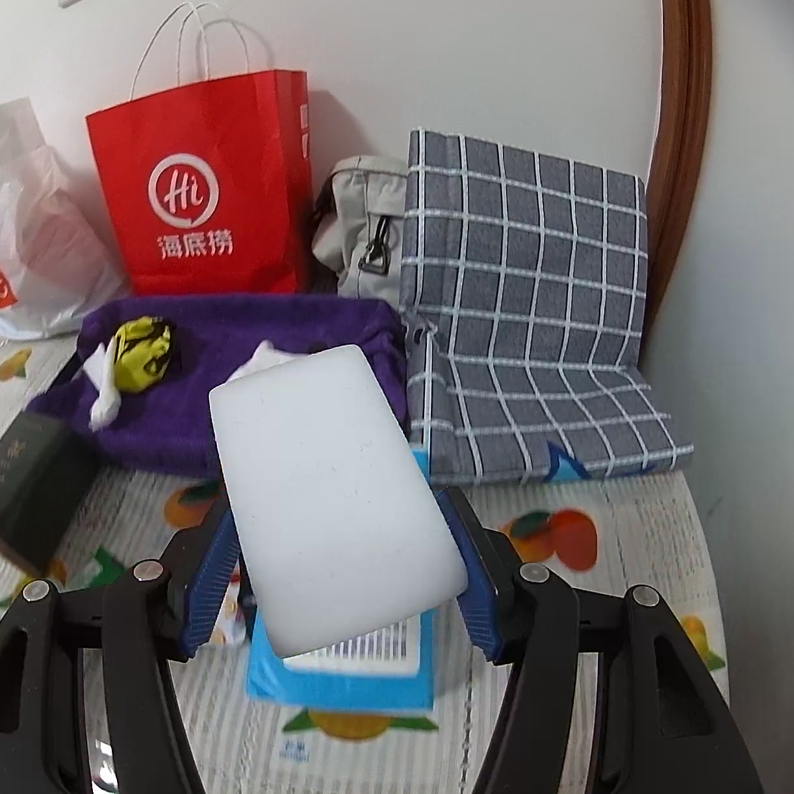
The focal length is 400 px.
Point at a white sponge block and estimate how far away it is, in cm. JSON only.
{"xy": [345, 540], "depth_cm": 9.2}
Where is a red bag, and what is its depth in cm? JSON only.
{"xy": [204, 167], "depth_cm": 34.3}
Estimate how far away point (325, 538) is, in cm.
9.2
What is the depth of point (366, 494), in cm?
9.9
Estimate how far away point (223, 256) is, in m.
0.414
